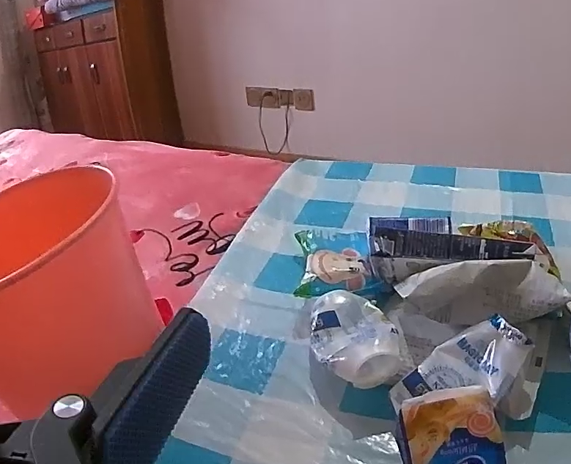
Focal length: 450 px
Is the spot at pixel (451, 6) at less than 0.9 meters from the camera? No.
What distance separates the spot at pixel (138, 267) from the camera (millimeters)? 357
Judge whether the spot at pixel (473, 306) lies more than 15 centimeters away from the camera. Yes.
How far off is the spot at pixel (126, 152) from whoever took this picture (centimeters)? 106.7
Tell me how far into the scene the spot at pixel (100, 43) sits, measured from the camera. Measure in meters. 1.890
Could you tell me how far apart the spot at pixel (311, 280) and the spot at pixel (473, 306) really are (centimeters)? 13.6
